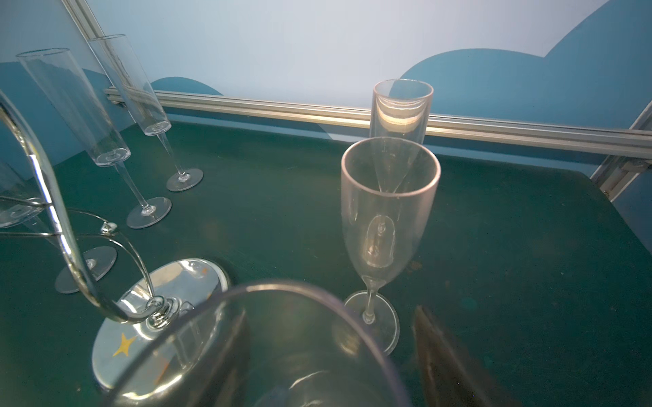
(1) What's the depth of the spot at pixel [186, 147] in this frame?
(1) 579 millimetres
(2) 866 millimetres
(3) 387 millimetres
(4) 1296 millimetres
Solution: 1
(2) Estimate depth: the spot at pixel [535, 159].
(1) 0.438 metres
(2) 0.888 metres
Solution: 1
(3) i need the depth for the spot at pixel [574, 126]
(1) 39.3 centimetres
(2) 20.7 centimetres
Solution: 1
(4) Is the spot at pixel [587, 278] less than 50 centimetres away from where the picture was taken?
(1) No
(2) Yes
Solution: 2
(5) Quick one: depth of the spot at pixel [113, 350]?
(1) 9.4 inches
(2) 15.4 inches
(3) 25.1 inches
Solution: 1
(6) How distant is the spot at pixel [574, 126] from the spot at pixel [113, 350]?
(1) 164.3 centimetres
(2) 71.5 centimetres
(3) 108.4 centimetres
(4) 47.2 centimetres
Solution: 2
